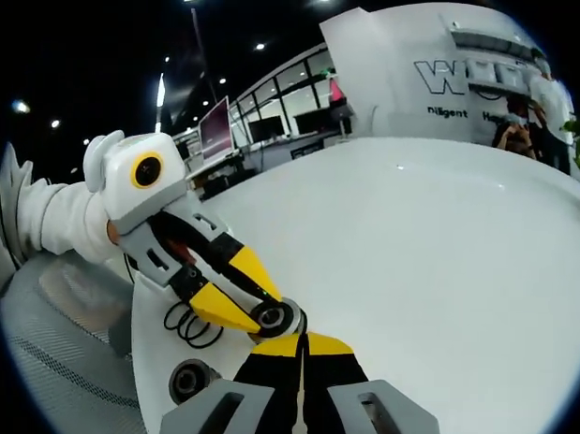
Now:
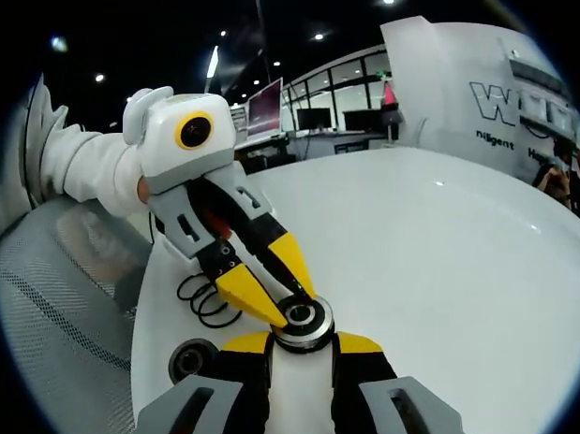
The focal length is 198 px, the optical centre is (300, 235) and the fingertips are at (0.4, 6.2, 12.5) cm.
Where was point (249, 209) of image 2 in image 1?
[208, 232]
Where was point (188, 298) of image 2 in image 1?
[175, 327]
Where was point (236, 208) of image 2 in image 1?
[196, 233]
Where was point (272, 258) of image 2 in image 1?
[235, 272]
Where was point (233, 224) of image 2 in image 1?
[196, 248]
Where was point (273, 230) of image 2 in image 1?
[231, 247]
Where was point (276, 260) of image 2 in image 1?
[239, 273]
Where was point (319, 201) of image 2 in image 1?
[277, 210]
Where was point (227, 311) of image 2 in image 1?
[210, 330]
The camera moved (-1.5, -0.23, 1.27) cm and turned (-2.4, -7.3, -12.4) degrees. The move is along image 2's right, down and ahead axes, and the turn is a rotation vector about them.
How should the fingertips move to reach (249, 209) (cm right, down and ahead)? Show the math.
In image 1: (208, 232)
Lens distortion: too large to triangulate
Depth by eye ≈ 13.7 cm
Right of the camera = (x - centre x) × depth / focal length = (249 - 300) × 13.7 / 198 = -3.5 cm
Down from the camera = (y - centre y) × depth / focal length = (209 - 235) × 13.7 / 198 = -1.8 cm
Offset = (right, down, depth) - fingertips = (-3.5, -1.8, 13.7) - (0.4, 6.2, 12.5) = (-3.9, -8.0, 1.2) cm
Is that point where the fingertips would close? no
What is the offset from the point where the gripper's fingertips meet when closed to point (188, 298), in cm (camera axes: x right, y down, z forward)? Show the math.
In image 1: (175, 327)
Lens distortion: too large to triangulate
Depth by eye ≈ 16.5 cm
Right of the camera ≈ -10.9 cm
Down from the camera ≈ 6.2 cm
Offset = (right, down, depth) - fingertips = (-10.9, 6.2, 16.5) - (0.4, 6.2, 12.5) = (-11.3, 0.0, 4.0) cm
Is that point where the fingertips would close? no
